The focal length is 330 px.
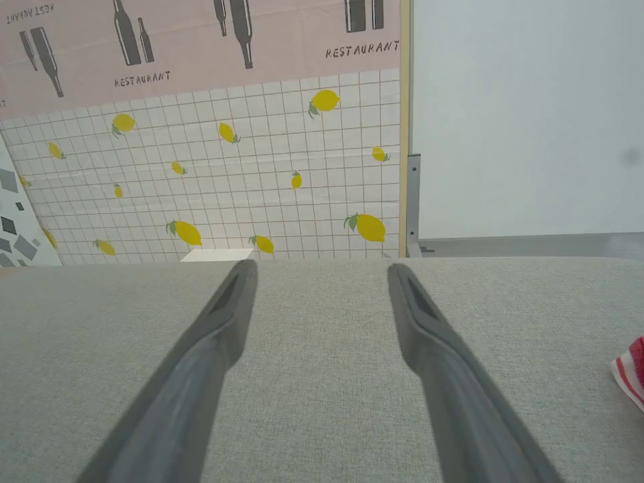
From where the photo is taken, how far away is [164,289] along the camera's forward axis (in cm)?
43.4

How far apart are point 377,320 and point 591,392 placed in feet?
0.562

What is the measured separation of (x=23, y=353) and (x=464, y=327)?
0.460 meters

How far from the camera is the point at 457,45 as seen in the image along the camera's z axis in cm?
89.4

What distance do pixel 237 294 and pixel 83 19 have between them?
1117 millimetres

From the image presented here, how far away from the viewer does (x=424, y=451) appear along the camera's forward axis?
0.211 metres

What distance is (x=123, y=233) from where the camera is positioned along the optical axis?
1104mm

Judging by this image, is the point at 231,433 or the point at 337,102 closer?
the point at 231,433

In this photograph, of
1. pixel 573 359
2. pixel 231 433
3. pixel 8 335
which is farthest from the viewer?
pixel 8 335

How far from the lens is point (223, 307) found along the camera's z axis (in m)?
0.090

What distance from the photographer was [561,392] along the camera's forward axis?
0.803ft

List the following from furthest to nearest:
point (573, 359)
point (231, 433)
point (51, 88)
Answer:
point (51, 88), point (573, 359), point (231, 433)

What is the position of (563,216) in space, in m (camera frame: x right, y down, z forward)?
(0.760, -0.079, 1.049)

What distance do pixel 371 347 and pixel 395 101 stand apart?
2.263 ft

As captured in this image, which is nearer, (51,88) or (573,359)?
(573,359)

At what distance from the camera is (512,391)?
247 millimetres

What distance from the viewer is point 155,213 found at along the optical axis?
1.051 meters

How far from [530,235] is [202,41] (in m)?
1.124

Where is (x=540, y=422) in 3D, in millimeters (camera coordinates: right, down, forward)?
(148, 123, 225)

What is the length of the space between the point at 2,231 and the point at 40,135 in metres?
0.490

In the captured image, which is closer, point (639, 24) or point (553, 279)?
point (553, 279)

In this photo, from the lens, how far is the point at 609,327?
304 mm

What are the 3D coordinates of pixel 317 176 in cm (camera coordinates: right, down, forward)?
(-1.1, -18.2, 92.2)
